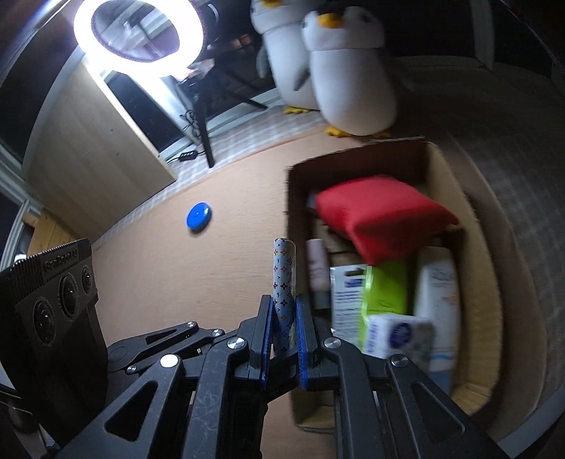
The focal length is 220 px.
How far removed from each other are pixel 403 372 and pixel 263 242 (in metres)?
0.24

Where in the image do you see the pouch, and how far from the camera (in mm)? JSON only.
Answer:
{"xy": [376, 215], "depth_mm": 161}

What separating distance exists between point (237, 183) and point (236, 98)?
0.22 meters

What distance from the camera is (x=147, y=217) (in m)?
0.45

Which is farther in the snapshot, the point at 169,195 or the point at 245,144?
the point at 169,195

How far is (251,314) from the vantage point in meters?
0.25

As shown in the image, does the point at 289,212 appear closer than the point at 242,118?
Yes

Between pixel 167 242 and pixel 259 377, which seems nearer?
pixel 259 377

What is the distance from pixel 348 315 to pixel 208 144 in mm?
399

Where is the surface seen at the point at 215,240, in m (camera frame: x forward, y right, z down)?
(0.322, -0.104, -0.007)

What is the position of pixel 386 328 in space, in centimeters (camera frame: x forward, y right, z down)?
(12.5, 6.8, 5.5)

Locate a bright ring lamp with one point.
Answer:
[137, 32]

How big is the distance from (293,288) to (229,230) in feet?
0.73

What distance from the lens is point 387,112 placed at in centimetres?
23.4

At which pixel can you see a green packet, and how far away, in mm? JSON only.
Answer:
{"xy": [384, 292], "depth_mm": 180}

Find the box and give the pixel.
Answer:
[476,268]

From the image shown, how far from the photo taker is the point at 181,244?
0.35m

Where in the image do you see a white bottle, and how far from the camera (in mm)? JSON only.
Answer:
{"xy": [437, 300], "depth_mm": 147}

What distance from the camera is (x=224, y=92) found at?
14.53 inches

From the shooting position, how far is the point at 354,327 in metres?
0.18

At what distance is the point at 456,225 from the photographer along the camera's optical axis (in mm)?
150

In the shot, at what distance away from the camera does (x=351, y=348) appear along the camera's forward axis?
0.247ft
